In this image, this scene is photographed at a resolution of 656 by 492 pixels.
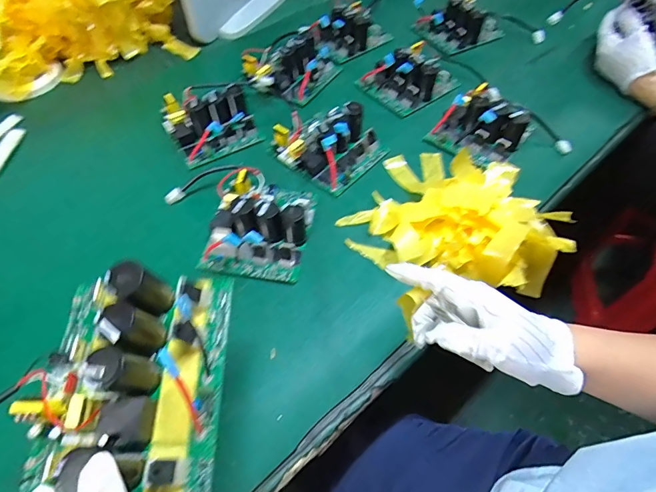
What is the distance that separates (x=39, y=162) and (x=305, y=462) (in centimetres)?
70.0

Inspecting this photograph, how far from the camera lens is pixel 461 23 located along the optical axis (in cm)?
74.5

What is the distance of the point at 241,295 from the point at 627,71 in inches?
27.20

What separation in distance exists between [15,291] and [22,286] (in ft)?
0.045

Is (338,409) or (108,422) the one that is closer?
(108,422)

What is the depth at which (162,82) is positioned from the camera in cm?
74.2

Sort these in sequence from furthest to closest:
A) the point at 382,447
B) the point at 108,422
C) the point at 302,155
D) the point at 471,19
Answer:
1. the point at 471,19
2. the point at 302,155
3. the point at 382,447
4. the point at 108,422

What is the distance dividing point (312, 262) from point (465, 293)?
0.204 m

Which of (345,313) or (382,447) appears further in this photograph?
(382,447)

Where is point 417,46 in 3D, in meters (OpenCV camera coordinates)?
(0.155, -0.346, 0.695)

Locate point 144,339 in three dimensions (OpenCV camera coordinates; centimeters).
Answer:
(-13.7, 6.9, 29.9)

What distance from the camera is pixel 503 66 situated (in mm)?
780

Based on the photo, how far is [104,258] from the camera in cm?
78.5

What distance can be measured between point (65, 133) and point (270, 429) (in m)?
0.669

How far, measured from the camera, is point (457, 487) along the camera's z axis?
453 mm

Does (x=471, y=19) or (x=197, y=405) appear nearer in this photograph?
(x=197, y=405)

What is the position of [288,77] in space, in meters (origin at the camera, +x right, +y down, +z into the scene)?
(-0.066, -0.282, 0.672)

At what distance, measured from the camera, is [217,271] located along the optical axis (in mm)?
477

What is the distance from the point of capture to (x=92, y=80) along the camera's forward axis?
0.721m

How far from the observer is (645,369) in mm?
332

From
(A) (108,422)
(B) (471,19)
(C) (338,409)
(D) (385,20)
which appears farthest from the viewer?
(D) (385,20)

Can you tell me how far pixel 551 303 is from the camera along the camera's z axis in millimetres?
1062

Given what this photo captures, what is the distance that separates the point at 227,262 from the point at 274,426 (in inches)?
7.61
